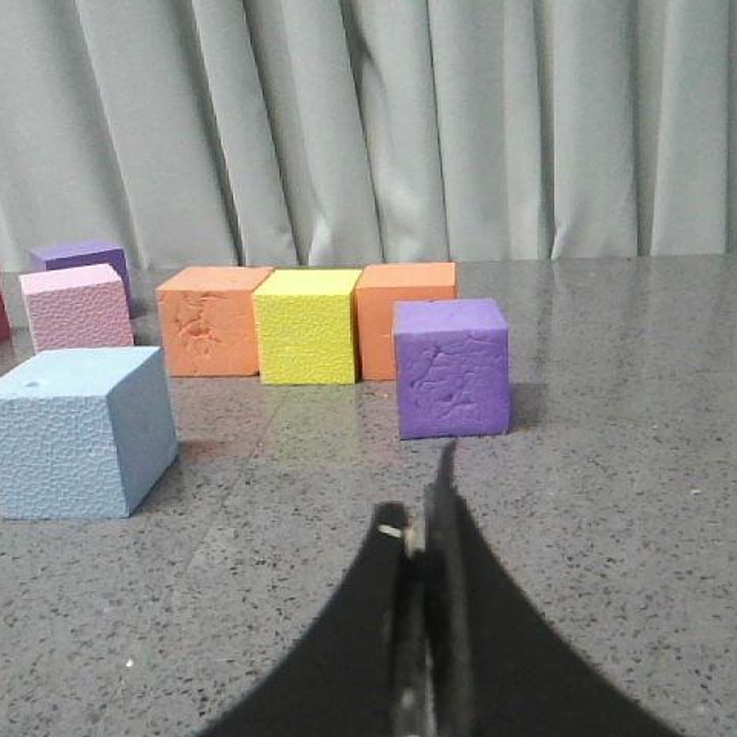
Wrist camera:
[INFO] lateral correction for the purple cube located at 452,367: Right
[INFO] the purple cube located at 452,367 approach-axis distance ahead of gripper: 25.7 cm
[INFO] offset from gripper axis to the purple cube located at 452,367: Right by 1.7 cm and down by 7.1 cm
